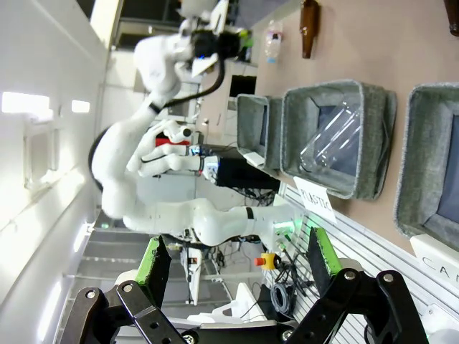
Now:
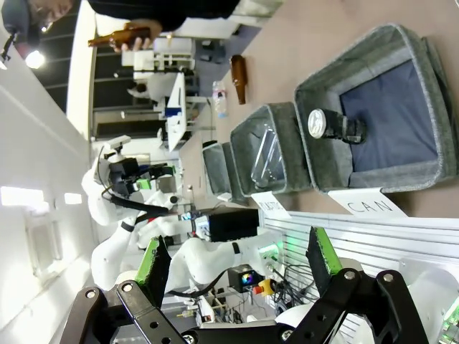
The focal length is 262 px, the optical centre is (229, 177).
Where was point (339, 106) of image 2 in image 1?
[449, 127]
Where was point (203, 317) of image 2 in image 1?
[189, 258]
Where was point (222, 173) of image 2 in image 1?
[254, 126]
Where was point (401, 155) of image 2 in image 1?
out of view
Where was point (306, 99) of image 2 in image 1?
[419, 104]
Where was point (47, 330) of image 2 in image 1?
[30, 245]
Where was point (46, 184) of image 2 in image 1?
[54, 91]
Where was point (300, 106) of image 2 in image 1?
[412, 110]
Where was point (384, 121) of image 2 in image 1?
out of view
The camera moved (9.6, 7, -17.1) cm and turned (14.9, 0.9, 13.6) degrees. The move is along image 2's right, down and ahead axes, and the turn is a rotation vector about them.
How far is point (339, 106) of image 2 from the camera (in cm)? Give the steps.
In image 1: (449, 127)
Lens distortion: too large to triangulate
Estimated depth ≈ 49.9 cm
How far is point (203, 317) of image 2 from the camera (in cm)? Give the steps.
In image 1: (189, 258)
Lens distortion: too large to triangulate
Estimated depth ≈ 226.1 cm
